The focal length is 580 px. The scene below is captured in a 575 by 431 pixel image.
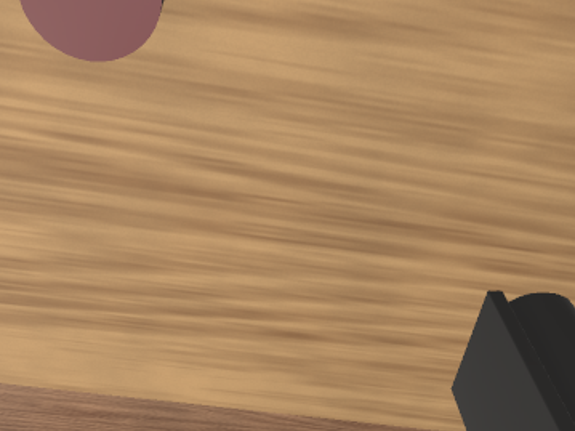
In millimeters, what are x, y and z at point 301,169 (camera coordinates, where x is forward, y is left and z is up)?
(212, -5, 17)

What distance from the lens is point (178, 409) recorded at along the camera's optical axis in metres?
0.303

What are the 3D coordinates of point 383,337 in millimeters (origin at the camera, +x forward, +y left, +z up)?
(276, -44, -56)

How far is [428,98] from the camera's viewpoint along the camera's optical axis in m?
0.198

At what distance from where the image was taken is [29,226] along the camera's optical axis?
21.9cm

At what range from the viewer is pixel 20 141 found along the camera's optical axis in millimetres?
194

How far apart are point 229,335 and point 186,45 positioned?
0.142 m

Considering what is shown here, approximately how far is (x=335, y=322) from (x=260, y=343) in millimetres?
37

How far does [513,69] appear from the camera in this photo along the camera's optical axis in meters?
0.194

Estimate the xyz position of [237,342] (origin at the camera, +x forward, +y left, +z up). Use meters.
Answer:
(0.272, 0.024, -0.059)

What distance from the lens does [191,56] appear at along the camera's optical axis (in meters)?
0.181

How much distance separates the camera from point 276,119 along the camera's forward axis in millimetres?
198

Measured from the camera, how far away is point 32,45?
0.173 meters

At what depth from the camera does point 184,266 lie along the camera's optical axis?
0.239 metres
